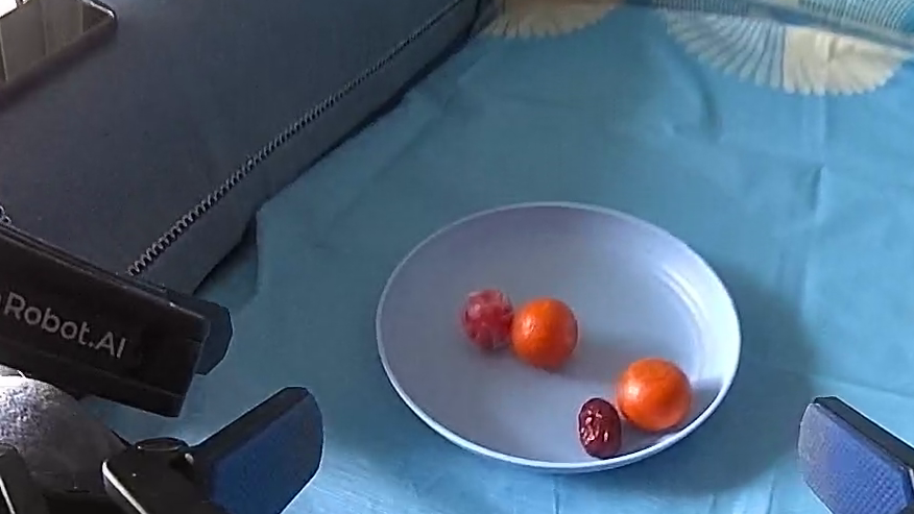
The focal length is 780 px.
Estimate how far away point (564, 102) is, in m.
0.648
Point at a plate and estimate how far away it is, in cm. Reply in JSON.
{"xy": [466, 427], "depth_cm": 37.9}
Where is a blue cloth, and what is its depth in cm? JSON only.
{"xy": [779, 167], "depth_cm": 58.7}
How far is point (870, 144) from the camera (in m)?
0.615
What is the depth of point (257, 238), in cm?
48.4
